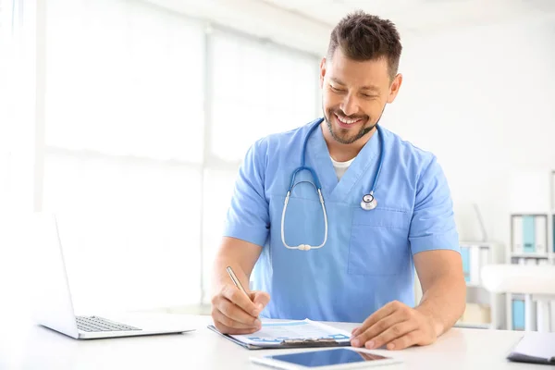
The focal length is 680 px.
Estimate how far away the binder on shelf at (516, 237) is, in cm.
512.5
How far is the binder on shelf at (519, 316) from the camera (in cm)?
502.3
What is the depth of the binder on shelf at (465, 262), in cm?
537.5
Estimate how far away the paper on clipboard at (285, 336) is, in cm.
132.1
